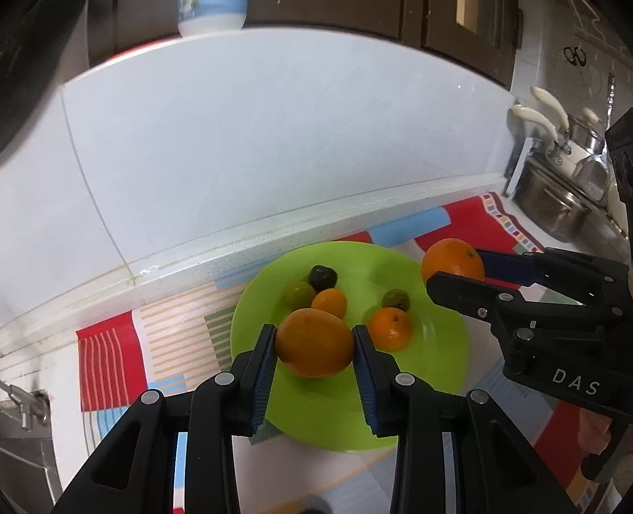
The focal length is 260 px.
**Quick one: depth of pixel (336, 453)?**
15.1 cm.

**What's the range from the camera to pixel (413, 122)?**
26.2 cm.

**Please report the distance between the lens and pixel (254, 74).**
15.9 cm.

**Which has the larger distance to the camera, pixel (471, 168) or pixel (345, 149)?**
Pixel (471, 168).

